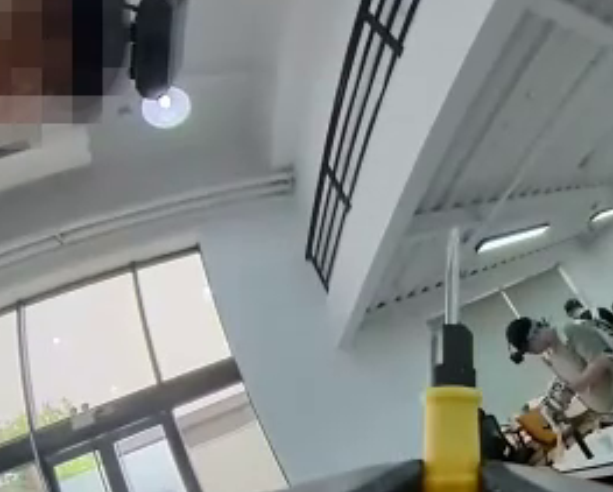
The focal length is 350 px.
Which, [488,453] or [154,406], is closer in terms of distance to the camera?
[488,453]

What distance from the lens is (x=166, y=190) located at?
520.6 centimetres

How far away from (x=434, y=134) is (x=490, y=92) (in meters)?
0.646

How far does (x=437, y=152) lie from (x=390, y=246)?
0.958 metres

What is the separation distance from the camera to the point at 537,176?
3.158m

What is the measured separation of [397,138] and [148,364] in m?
3.870

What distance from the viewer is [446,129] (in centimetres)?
181.1

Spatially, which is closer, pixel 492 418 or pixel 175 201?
pixel 492 418

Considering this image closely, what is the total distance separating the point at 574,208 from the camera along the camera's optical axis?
4.093m

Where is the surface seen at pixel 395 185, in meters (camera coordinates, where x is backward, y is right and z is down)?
(-2.264, 0.554, -0.405)

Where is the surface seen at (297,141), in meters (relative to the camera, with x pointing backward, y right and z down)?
(-4.694, -0.156, -1.337)

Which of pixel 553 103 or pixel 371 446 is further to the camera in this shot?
pixel 371 446

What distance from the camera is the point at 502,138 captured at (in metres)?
2.431

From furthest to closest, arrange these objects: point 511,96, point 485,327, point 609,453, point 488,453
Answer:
point 485,327, point 488,453, point 511,96, point 609,453

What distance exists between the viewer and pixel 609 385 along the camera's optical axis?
1.345 metres

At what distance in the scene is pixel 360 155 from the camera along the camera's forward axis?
3035mm

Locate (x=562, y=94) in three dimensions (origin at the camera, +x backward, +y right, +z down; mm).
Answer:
(-2130, 1833, -1272)

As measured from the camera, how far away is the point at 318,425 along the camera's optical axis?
150.81 inches

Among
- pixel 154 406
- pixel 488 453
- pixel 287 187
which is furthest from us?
pixel 287 187

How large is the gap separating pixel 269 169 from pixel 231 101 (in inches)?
49.59

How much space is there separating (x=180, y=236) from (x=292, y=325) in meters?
1.970

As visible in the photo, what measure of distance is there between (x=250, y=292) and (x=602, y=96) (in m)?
4.565

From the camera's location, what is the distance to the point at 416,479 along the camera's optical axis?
0.086 metres
